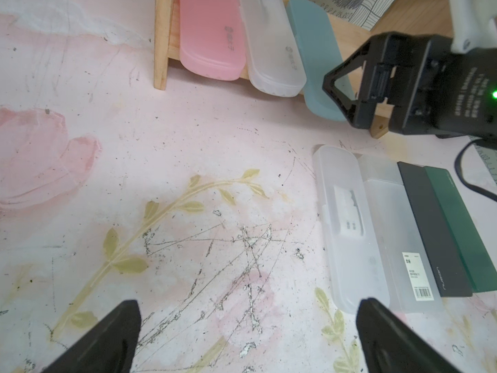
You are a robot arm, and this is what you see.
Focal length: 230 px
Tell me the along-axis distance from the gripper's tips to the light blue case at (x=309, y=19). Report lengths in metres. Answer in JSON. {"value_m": 0.365}
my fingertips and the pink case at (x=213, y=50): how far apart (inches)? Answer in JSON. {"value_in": 9.6}
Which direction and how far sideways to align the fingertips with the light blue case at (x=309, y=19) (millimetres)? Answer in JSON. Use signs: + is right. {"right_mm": 94}
